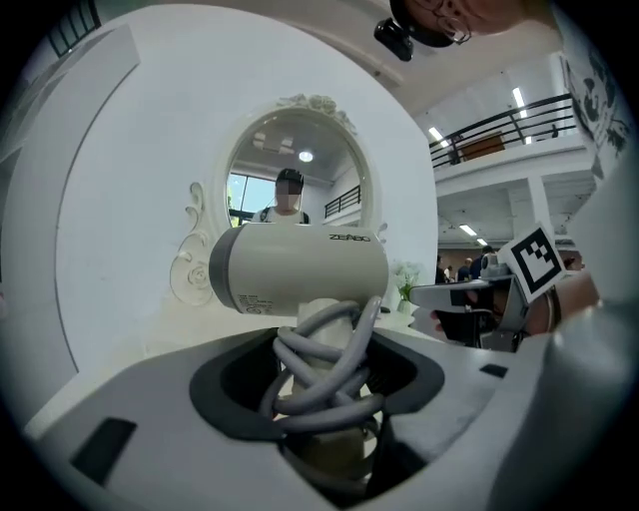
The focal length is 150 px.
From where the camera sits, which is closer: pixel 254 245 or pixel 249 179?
pixel 254 245

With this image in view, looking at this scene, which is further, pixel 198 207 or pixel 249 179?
pixel 249 179

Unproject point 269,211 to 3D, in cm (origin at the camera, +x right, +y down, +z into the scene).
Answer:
(-14.3, -12.7, 40.8)

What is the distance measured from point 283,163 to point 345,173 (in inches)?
8.98

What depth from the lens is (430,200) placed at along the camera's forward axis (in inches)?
30.76

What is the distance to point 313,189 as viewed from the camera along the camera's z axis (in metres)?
0.466

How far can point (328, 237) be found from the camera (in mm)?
106

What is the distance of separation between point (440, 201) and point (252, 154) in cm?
338.2

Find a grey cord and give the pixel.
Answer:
(325, 375)

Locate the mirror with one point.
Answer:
(262, 165)

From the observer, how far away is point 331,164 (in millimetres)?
485

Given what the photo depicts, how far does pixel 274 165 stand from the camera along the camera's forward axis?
0.407 metres

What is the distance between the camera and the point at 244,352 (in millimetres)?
67

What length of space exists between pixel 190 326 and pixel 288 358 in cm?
39.5

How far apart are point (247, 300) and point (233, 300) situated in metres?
0.012

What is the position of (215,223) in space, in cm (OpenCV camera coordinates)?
(-24.6, -7.7, 31.2)

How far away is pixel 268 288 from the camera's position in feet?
0.325

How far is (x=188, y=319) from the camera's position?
0.292 meters

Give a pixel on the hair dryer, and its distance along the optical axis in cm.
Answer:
(299, 266), 9.8 cm

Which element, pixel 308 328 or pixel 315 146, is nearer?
pixel 308 328
